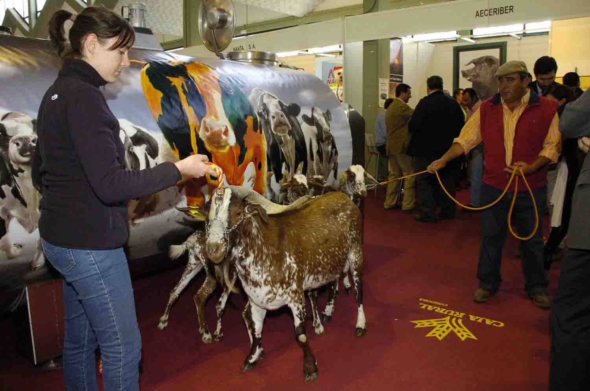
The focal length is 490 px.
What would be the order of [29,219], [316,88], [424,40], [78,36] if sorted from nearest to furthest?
[78,36]
[29,219]
[316,88]
[424,40]

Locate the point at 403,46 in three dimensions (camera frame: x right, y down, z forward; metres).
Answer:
(2.39, -3.29, 10.82)

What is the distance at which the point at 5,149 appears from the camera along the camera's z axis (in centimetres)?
254

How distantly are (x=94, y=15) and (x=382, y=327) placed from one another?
9.25 feet

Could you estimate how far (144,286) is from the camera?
461 cm

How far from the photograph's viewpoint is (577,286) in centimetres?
209

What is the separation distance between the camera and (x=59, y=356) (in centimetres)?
307

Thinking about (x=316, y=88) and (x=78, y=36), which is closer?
(x=78, y=36)

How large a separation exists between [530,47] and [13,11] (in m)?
14.2

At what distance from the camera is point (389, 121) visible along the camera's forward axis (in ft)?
25.3

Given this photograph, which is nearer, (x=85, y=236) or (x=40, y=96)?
(x=85, y=236)

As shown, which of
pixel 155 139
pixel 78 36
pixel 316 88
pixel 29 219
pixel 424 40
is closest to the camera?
pixel 78 36

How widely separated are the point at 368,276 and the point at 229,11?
9.40 feet

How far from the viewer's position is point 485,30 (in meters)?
11.0

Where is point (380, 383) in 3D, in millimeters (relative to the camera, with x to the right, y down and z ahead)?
(499, 1095, 2857)

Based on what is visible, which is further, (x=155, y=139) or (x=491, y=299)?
(x=491, y=299)

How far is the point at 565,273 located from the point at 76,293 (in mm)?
2107

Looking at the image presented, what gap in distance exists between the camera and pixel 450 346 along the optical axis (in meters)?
3.27

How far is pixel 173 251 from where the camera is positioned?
334 centimetres

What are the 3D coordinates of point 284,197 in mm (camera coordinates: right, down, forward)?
(-83, 15, 4051)

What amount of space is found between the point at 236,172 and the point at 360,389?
172 centimetres

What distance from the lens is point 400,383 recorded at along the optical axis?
2.85 m

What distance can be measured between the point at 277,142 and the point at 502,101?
178 centimetres
